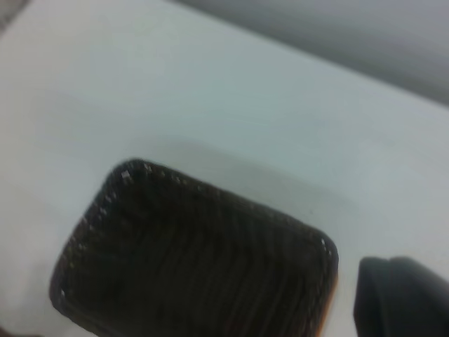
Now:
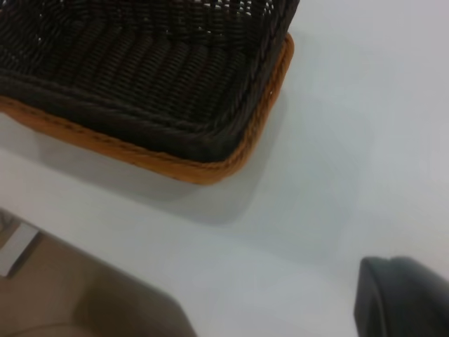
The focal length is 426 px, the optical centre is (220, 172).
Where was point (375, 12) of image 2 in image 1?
[438, 191]
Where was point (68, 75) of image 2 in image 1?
[155, 263]
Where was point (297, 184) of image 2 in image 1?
out of view
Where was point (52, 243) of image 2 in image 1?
out of view
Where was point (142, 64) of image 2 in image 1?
[215, 254]
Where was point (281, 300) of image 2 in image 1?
out of view
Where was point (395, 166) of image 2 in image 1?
out of view
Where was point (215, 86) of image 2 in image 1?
[278, 281]
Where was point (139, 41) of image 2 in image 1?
[213, 229]
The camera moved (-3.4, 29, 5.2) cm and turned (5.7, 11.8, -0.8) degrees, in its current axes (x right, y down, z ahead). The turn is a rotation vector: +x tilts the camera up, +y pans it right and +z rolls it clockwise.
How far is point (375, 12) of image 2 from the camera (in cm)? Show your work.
Match in image 1: (438, 191)
Lens distortion: small
Without the rotation = (438, 191) rotated by (-5.7, -11.8, 0.8) degrees = (337, 233)
Parallax in y = 233 - 12 = 221 px
Pixels from centre = 233 - 172 = 61 px
Depth = (focal length * move down - pixels from centre * move ahead) / parallax = (426 * 29 - 61 * 5.2) / 221 = (12354 - 317.2) / 221 = 12036.8 / 221 = 54.5 cm
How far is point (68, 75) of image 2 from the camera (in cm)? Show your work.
Match in image 1: (155, 263)
Lens distortion: small
Without the rotation = (155, 263) rotated by (-5.7, -11.8, 0.8) degrees = (56, 313)
Parallax in y = 313 - 75 = 238 px
Pixels from centre = 313 - 172 = 141 px
Depth = (focal length * move down - pixels from centre * move ahead) / parallax = (426 * 29 - 141 * 5.2) / 238 = (12354 - 733.2) / 238 = 11620.8 / 238 = 48.8 cm
